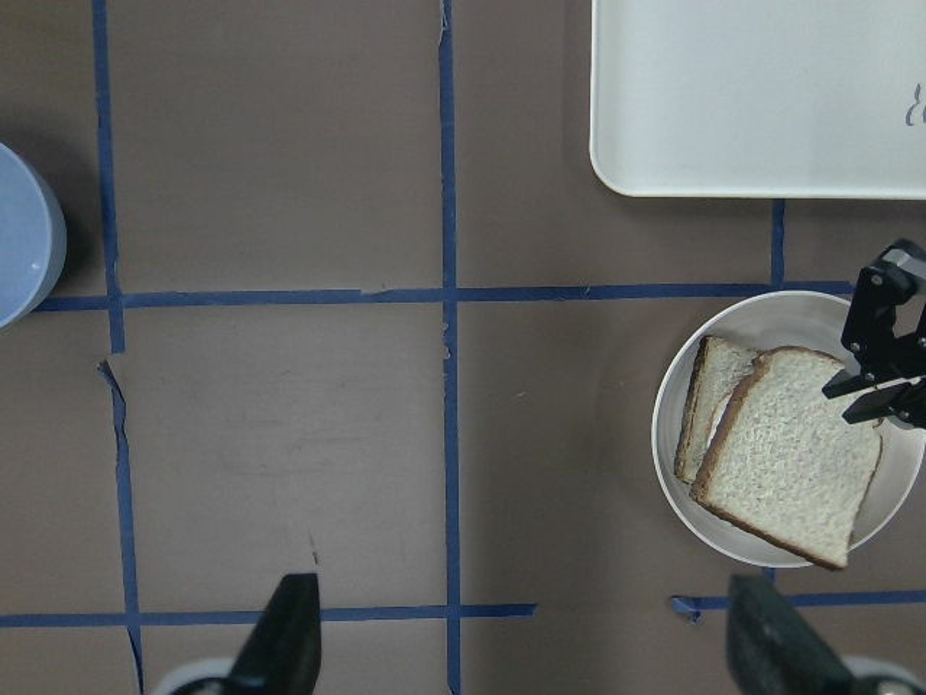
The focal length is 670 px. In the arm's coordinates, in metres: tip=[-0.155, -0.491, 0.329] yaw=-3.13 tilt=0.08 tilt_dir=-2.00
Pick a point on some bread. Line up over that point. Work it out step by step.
Bread: at (786, 471)
Where the gripper would land: (472, 410)
Gap right in the image ≈ 0.215 m
Gap up in the image ≈ -0.041 m
Image right, in the arm's axes = (cos(yaw), sin(yaw)) = (cos(-3.13), sin(-3.13)) = (-1.000, -0.012)
Image up, in the arm's axes = (-sin(yaw), cos(yaw)) = (0.012, -1.000)
Move = gap right × image right + gap up × image up = 0.215 × (-1.000, -0.012) + (-0.041) × (0.012, -1.000) = (-0.215, 0.038) m
New position = tip + move = (-0.155, -0.491) + (-0.215, 0.038) = (-0.370, -0.453) m
Length of the move = √((-0.215)² + 0.038²) = 0.218 m
Lined up before the move (within 0.02 m)? 0.218 ≥ 0.02, so no
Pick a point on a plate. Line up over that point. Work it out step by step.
Plate: at (776, 319)
Where the gripper would land: (472, 410)
Gap right in the image ≈ 0.220 m
Gap up in the image ≈ 0.063 m
Image right, in the arm's axes = (cos(yaw), sin(yaw)) = (cos(-3.13), sin(-3.13)) = (-1.000, -0.012)
Image up, in the arm's axes = (-sin(yaw), cos(yaw)) = (0.012, -1.000)
Move = gap right × image right + gap up × image up = 0.220 × (-1.000, -0.012) + 0.063 × (0.012, -1.000) = (-0.219, -0.066) m
New position = tip + move = (-0.155, -0.491) + (-0.219, -0.066) = (-0.374, -0.557) m
Length of the move = √((-0.219)² + (-0.066)²) = 0.229 m
Lined up before the move (within 0.02 m)? 0.229 ≥ 0.02, so no
